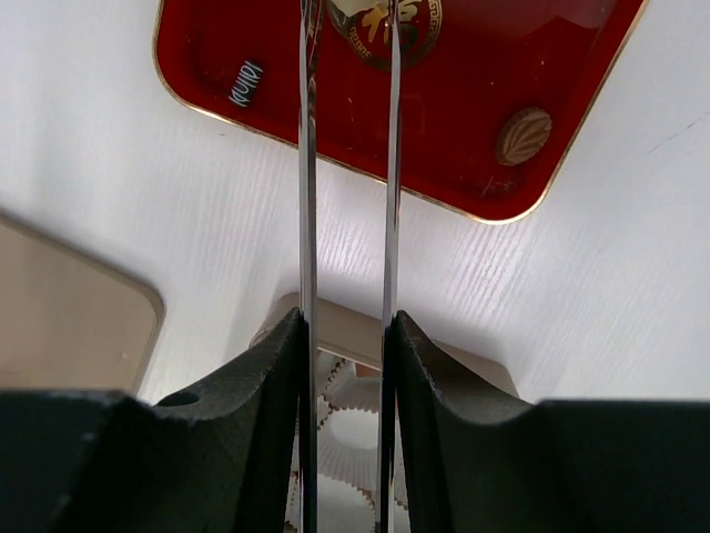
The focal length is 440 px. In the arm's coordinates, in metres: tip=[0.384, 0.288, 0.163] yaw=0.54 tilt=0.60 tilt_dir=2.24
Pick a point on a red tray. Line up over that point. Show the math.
Red tray: pixel (486, 60)
Going straight down, the gripper lands at: (371, 233)
Error right in the picture ≈ 0.064 m
Error up in the picture ≈ 0.104 m
Picture right, in the arm's axes = (cos(yaw), sin(yaw)) = (cos(0.54), sin(0.54)) = (0.858, 0.514)
Picture up, in the arm's axes = (-sin(yaw), cos(yaw)) = (-0.514, 0.858)
Move = error right · picture right + error up · picture up = 0.064 · (0.858, 0.514) + 0.104 · (-0.514, 0.858) = (0.001, 0.122) m
Target = tip + move = (0.384, 0.288) + (0.001, 0.122) = (0.385, 0.410) m
Distance to move = √(0.001² + 0.122²) = 0.122 m
Lined up before moving (within 0.02 m)? 0.122 ≥ 0.02, so no
